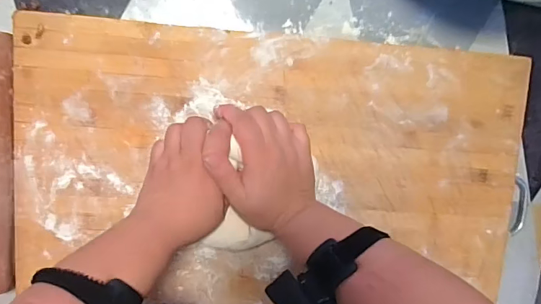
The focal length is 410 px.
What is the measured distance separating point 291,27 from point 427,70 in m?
0.157

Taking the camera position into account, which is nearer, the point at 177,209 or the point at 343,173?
the point at 177,209

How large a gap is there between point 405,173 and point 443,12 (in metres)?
0.187

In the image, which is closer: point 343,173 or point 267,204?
point 267,204

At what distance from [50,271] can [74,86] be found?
20.6 centimetres

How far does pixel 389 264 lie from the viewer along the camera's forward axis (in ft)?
1.034

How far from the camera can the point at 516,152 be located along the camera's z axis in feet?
1.639

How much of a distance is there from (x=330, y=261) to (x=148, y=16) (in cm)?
31.1

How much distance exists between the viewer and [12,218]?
422 mm

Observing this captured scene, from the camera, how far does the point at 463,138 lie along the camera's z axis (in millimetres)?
485

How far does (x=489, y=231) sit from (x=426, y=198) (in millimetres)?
92

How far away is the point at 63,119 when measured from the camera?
42.3 cm

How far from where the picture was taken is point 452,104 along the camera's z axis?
0.479 m

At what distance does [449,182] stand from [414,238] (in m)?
0.075

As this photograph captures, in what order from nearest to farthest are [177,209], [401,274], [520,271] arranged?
[401,274], [177,209], [520,271]

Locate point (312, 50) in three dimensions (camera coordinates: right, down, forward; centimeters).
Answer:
(4.4, -10.6, 44.8)

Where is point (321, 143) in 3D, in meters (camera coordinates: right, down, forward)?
(0.056, -0.008, 0.460)

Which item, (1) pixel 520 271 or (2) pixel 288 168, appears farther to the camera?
(1) pixel 520 271

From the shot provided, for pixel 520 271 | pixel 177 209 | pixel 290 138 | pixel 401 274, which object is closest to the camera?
pixel 401 274

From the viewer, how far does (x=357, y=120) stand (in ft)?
1.521

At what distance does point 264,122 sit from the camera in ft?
1.334

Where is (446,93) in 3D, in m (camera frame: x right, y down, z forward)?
(0.195, -0.064, 0.475)

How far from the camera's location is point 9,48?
40.9 cm
